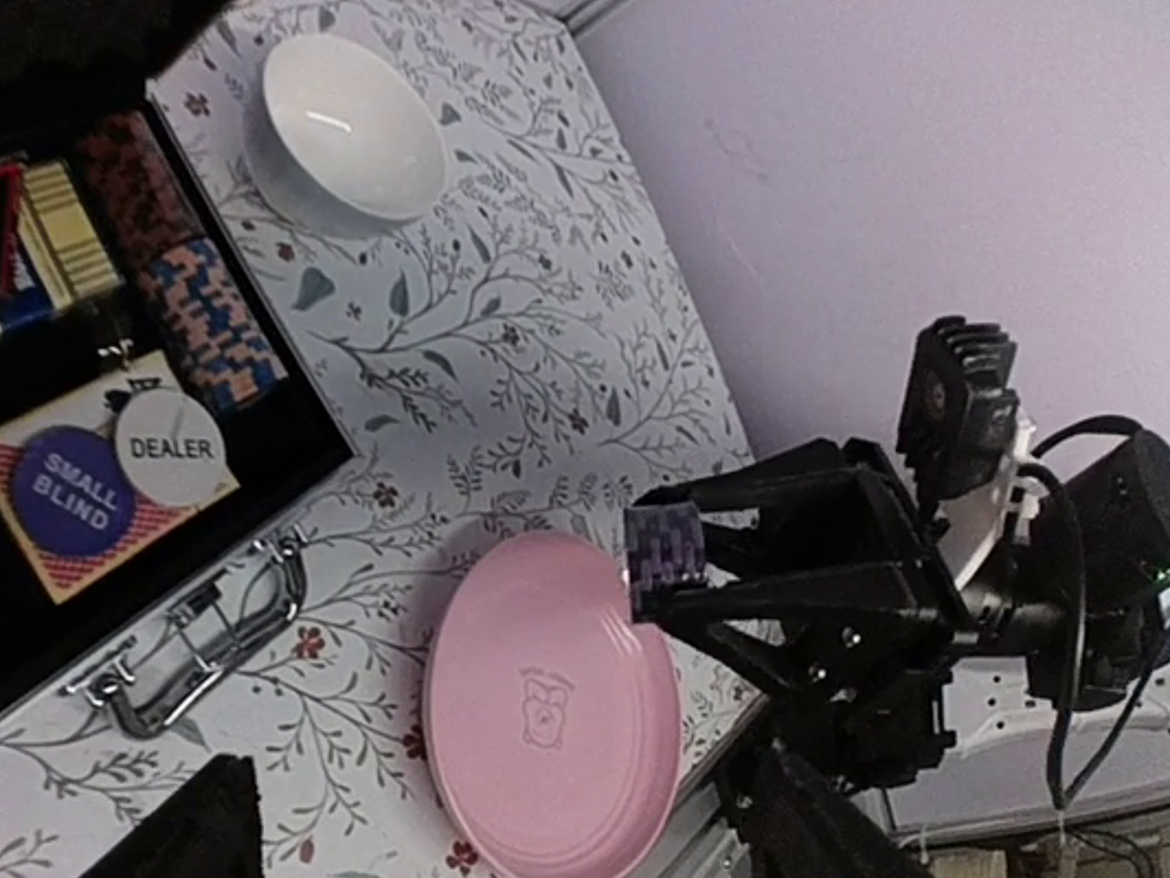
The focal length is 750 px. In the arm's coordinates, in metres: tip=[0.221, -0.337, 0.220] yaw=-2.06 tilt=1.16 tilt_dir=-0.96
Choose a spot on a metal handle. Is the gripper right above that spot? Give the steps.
Metal handle: pixel (227, 650)
Where the gripper would land: (87, 765)
Gap right in the picture ~ 0.048 m
Gap up in the picture ~ 0.054 m
Picture right, in the arm's axes = (cos(yaw), sin(yaw)) = (cos(-2.06), sin(-2.06)) = (-0.470, -0.883)
Picture up, in the arm's axes = (-sin(yaw), cos(yaw)) = (0.883, -0.470)
Move = gap right * picture right + gap up * picture up = 0.048 * (-0.470, -0.883) + 0.054 * (0.883, -0.470) = (0.025, -0.068) m
Goal = tip + move = (0.221, -0.337) + (0.025, -0.068) = (0.246, -0.405) m
Length of the move = sqrt(0.025**2 + (-0.068)**2) = 0.072 m
Lined up (within 0.02 m)? 0.072 >= 0.02, so no
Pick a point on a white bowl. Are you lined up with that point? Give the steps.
White bowl: pixel (347, 161)
Where the gripper would land: (87, 765)
Gap right in the picture ~ 0.061 m
Gap up in the picture ~ 0.327 m
Picture right, in the arm's axes = (cos(yaw), sin(yaw)) = (cos(-2.06), sin(-2.06)) = (-0.470, -0.883)
Picture up, in the arm's axes = (-sin(yaw), cos(yaw)) = (0.883, -0.470)
Move = gap right * picture right + gap up * picture up = 0.061 * (-0.470, -0.883) + 0.327 * (0.883, -0.470) = (0.260, -0.208) m
Goal = tip + move = (0.221, -0.337) + (0.260, -0.208) = (0.481, -0.545) m
Length of the move = sqrt(0.260**2 + (-0.208)**2) = 0.333 m
Lined up (within 0.02 m)? 0.333 >= 0.02, so no
